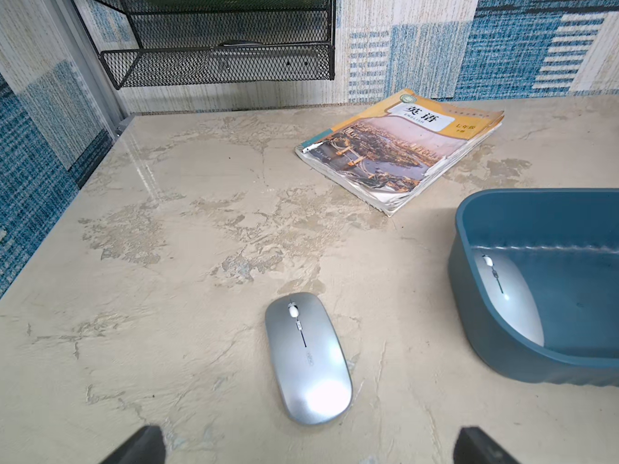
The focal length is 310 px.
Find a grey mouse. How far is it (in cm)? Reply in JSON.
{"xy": [313, 378], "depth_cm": 23.1}
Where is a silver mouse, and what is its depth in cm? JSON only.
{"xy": [508, 292], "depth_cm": 25.9}
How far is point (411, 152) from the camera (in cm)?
41.6
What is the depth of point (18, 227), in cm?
40.6
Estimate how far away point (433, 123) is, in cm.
45.5
